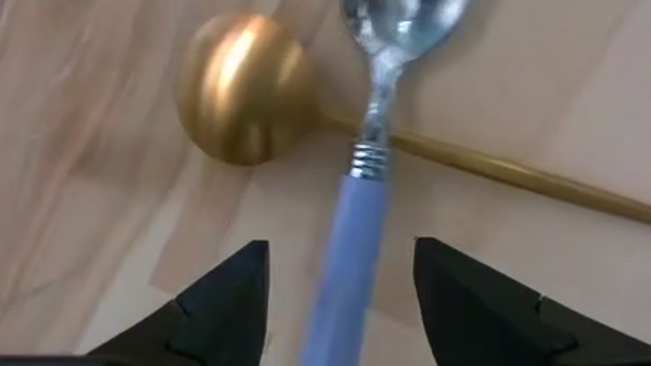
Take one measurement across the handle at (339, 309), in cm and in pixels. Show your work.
Real span ≈ 1.3 cm
Edges: (315, 304), (364, 314)
Span in the image = sqrt((364 - 315)^2 + (314 - 304)^2) = 50 px
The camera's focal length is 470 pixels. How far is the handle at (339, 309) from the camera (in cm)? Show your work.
Distance from the camera = focal length * real span / span in the image = 470 * 1.3 / 50 = 12.2 cm
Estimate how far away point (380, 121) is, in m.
0.125
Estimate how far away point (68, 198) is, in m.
0.134
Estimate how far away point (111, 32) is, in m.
0.123
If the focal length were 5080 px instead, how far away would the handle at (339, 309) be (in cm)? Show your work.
Distance from the camera = focal length * real span / span in the image = 5080 * 1.3 / 50 = 132.1 cm
